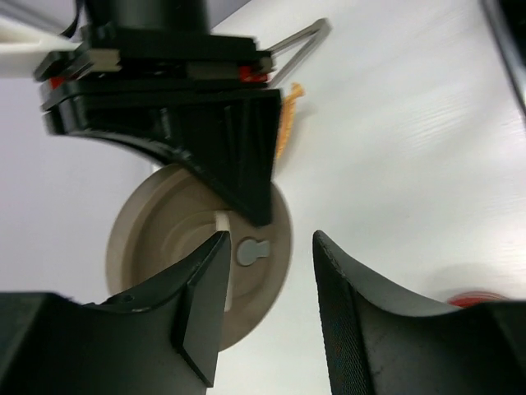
Question: Sweeping right in the camera image, does the gripper travel toward or away from the beige round lid?
Answer: Away from.

Question: If I push the beige round lid from its left side, will it move toward the centre or away from the centre of the photo?
Answer: Toward the centre.

